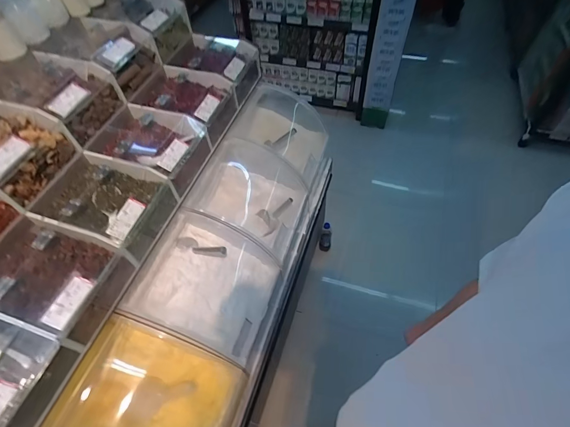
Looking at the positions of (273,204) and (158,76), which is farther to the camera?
(273,204)

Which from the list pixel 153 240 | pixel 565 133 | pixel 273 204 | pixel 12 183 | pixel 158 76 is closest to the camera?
pixel 12 183

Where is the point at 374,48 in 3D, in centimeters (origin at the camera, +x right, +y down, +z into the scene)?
(50.2, -92.8, 186.0)

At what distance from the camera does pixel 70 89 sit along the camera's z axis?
0.792 m

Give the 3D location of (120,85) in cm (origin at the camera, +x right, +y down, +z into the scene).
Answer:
(-44.7, -34.7, 89.6)

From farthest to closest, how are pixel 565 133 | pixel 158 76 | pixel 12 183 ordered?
1. pixel 565 133
2. pixel 158 76
3. pixel 12 183

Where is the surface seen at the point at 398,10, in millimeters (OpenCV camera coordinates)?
(588, -1049, 1706)

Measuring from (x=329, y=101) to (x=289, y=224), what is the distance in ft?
4.935

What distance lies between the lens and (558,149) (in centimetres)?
210.0

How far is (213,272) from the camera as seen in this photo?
920 mm

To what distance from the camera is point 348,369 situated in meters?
1.719

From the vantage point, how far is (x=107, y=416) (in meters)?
0.858

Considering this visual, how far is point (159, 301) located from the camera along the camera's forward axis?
84.1 cm

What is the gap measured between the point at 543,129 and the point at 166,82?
2.182m

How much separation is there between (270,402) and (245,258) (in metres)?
0.916

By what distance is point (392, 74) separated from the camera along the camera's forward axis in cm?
214.9

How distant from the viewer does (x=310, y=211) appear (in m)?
1.277

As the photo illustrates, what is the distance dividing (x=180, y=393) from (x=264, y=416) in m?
0.747

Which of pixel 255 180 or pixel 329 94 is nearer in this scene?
pixel 255 180

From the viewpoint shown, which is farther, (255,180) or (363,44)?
(363,44)

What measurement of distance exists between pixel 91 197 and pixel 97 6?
65.4cm

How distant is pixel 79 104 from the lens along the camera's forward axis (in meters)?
0.789

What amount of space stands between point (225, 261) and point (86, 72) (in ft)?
2.065
